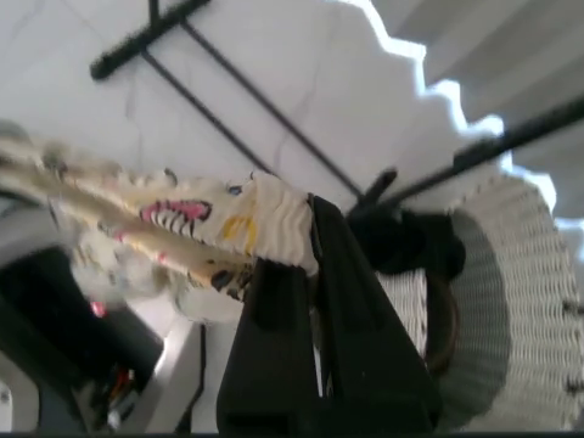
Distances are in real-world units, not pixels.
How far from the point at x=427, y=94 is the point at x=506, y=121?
24.5 centimeters

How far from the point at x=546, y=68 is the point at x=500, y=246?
53.9 centimeters

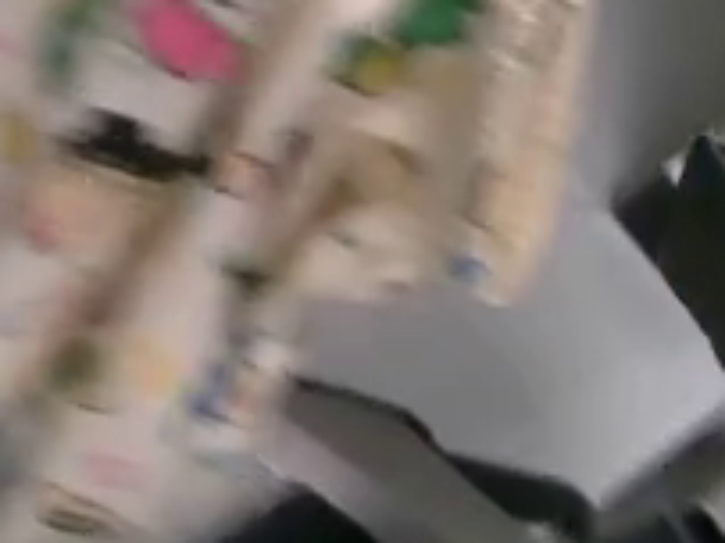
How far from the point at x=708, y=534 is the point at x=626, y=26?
93.2 centimeters

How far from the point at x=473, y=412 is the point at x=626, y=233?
26.0 centimeters

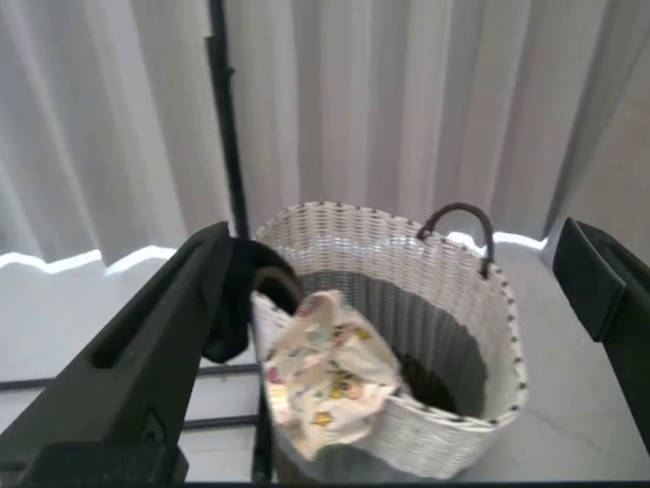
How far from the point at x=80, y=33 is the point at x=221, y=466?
104.0 centimeters

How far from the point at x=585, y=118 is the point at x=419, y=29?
58.5 centimeters

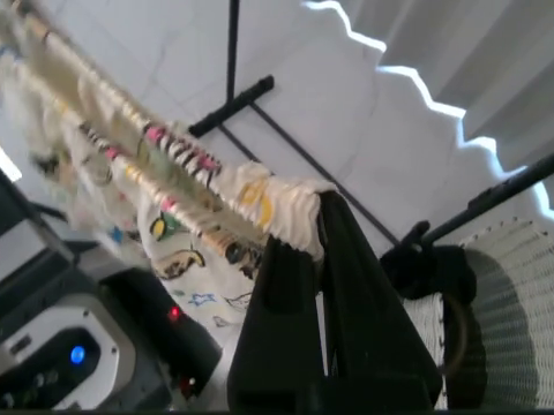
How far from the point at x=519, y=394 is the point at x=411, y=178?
70.3 centimeters

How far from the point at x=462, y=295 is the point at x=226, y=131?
86.4 centimeters

